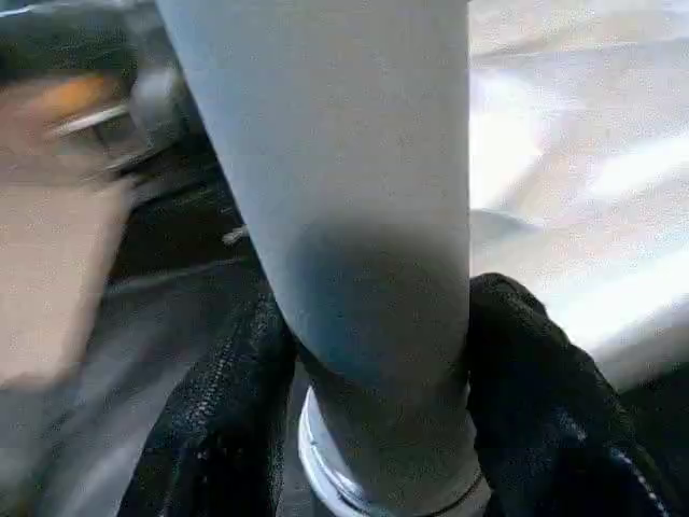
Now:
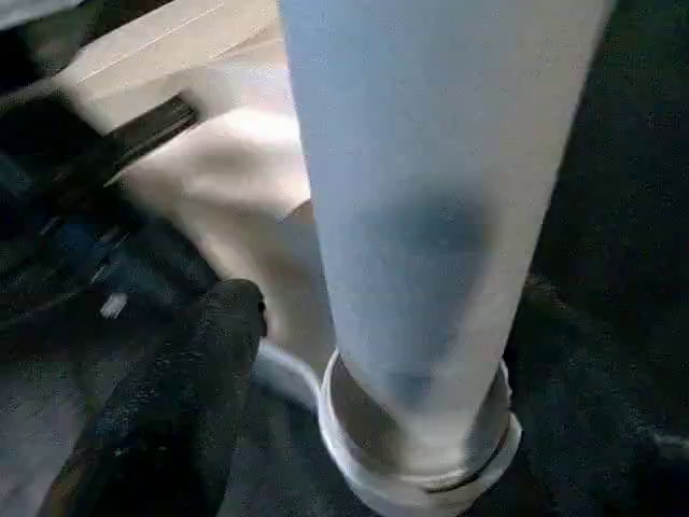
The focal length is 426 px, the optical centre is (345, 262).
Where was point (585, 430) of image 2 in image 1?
on the gripper
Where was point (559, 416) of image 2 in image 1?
on the gripper
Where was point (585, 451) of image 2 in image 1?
on the gripper
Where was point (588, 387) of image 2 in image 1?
on the gripper
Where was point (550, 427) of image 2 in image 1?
on the gripper
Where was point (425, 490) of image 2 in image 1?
out of view
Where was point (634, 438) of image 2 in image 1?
on the gripper
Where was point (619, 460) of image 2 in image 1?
on the gripper
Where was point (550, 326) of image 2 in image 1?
on the gripper
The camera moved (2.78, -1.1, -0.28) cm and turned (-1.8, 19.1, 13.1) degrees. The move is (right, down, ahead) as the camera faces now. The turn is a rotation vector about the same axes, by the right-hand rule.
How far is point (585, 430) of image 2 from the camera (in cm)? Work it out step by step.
Same point in image 1: it moves with the camera, so can't triangulate
Estimated depth ≈ 6.7 cm
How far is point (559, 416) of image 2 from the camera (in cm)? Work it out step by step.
Same point in image 1: it moves with the camera, so can't triangulate
Estimated depth ≈ 7.1 cm
